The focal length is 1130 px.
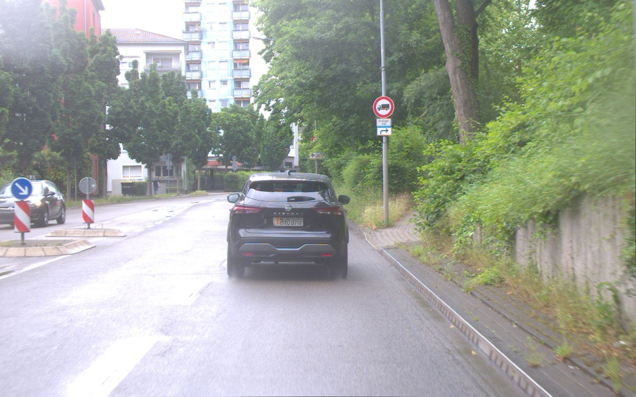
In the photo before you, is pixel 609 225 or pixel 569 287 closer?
pixel 609 225

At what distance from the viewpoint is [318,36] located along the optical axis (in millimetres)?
39331

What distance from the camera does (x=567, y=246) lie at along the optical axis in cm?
1135

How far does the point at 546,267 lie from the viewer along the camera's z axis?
12290 mm

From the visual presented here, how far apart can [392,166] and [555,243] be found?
80.6 ft

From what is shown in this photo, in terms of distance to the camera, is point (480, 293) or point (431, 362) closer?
point (431, 362)

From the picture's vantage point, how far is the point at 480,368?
29.9ft

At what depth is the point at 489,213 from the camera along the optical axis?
53.6 ft

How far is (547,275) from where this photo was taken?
12.0m

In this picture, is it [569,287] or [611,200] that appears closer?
[611,200]

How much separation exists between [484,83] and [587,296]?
828 inches

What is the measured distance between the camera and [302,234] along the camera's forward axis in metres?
16.0

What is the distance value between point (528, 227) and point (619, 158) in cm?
417

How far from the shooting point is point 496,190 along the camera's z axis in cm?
1605

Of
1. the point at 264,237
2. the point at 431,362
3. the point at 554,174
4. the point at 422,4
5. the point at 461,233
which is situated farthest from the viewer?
the point at 422,4

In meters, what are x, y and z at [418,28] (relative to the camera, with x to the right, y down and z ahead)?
(3.79, -6.06, 41.82)

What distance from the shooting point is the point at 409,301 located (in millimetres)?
14109

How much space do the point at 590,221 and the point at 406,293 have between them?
5037 mm

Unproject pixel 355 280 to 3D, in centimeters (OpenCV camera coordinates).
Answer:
(57, 121, 1608)

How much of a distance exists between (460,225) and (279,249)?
14.0 ft

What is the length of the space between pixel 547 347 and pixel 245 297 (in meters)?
5.55

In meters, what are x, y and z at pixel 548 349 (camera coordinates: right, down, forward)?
(1.89, 1.25, 9.24)

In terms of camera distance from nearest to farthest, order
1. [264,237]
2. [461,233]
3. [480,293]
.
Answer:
1. [480,293]
2. [264,237]
3. [461,233]
